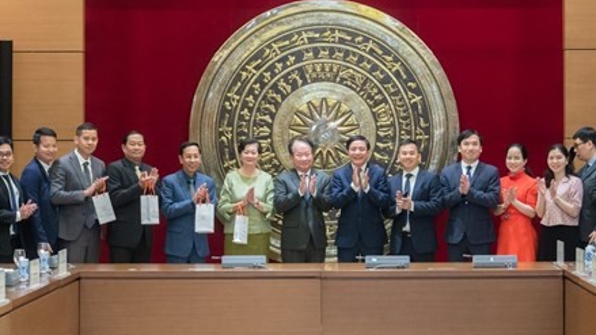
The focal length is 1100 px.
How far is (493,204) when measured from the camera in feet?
19.1

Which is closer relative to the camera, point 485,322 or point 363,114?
point 485,322

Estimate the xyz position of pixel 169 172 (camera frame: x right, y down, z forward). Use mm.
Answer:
(-802, 34, 6865)

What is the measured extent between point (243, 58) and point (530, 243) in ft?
6.96

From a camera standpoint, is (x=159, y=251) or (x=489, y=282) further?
(x=159, y=251)

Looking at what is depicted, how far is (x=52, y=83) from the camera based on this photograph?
670cm

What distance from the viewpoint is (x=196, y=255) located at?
595cm

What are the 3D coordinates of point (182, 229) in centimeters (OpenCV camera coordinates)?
(-62, 33, 591)

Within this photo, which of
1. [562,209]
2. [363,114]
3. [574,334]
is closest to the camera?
[574,334]

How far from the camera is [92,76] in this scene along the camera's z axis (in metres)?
6.81

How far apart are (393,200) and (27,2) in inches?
102

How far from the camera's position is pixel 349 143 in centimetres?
597

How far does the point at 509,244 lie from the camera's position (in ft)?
19.6

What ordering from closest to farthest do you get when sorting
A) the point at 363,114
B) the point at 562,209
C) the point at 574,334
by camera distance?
the point at 574,334
the point at 562,209
the point at 363,114

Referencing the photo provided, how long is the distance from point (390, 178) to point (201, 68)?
1.48m

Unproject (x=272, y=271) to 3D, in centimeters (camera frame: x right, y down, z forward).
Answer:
(-11, 46, 484)

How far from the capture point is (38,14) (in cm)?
671

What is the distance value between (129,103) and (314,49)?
3.93 ft

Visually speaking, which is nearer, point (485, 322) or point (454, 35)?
point (485, 322)

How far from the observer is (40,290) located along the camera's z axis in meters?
4.26

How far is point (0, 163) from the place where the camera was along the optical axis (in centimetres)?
553

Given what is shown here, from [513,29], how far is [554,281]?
2.37 m

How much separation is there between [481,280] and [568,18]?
2419 millimetres
